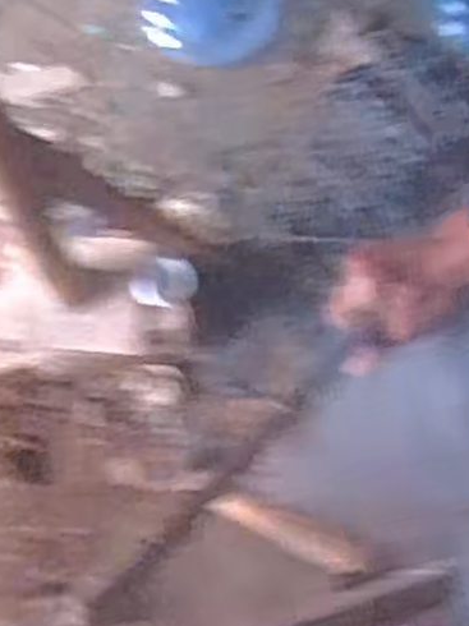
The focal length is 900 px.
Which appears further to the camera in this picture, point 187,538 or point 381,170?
point 381,170

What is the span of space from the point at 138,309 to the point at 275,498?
401mm

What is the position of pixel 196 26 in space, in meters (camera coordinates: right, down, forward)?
(-0.077, -0.576, 1.765)

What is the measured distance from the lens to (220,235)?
1.687 meters

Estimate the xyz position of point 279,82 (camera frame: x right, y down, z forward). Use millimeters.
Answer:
(94, -485, 1857)

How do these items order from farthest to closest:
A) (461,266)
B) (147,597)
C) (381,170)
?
(381,170) > (147,597) > (461,266)

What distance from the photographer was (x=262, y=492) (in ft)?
5.194

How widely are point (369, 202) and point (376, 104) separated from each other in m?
0.255

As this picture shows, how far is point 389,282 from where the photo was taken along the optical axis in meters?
0.674

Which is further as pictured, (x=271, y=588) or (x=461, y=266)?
(x=271, y=588)

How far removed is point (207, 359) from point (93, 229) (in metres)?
0.318

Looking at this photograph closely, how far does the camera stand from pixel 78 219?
164.5 centimetres

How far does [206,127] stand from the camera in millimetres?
1807

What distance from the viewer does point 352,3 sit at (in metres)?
1.943

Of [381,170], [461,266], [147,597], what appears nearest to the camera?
[461,266]

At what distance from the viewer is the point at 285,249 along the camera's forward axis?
1668mm

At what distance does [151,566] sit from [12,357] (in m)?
0.409

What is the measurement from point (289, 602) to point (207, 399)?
0.359m

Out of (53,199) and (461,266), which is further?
(53,199)

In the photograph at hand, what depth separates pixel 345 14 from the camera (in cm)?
192.7

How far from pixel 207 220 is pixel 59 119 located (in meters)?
0.377

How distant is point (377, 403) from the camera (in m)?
1.626

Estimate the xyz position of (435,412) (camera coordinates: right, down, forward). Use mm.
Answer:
(355, 173, 1607)
